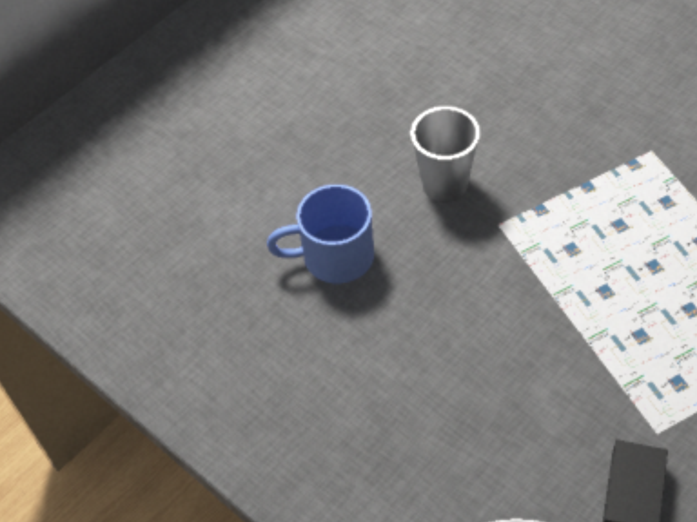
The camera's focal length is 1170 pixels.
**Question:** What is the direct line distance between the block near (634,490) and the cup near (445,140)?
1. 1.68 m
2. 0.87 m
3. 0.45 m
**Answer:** 3.

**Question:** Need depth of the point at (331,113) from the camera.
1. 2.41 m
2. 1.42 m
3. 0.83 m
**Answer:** 2.

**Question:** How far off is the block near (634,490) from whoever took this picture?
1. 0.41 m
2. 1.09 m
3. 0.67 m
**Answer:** 2.

